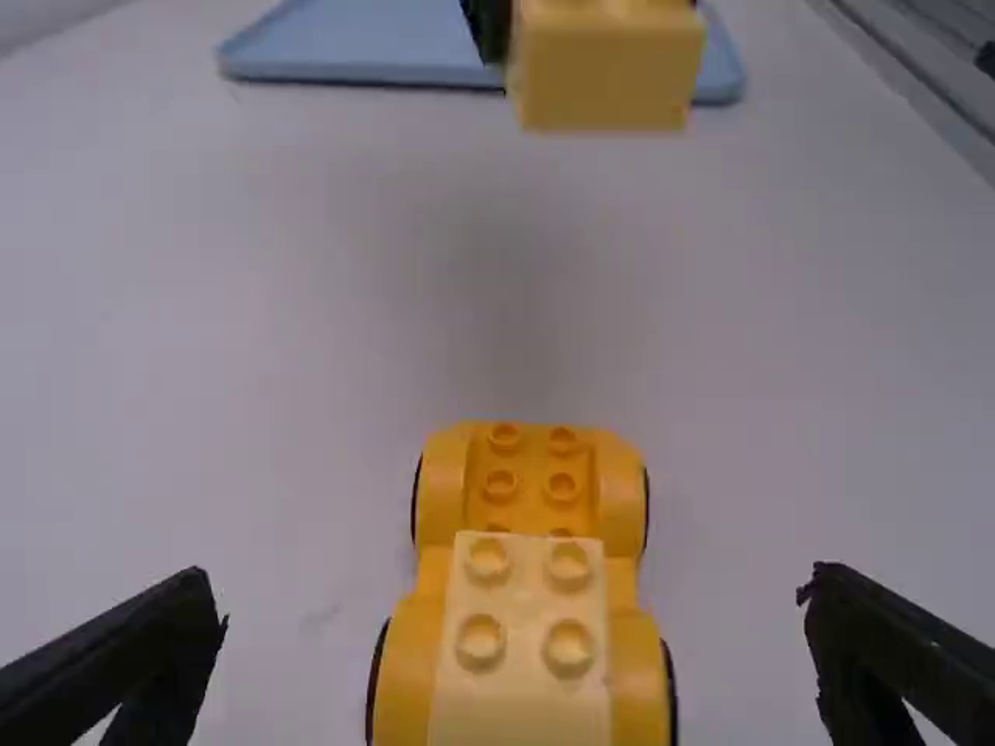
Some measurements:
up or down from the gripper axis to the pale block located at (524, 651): down
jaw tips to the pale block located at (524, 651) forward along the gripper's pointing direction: 0.3 inches
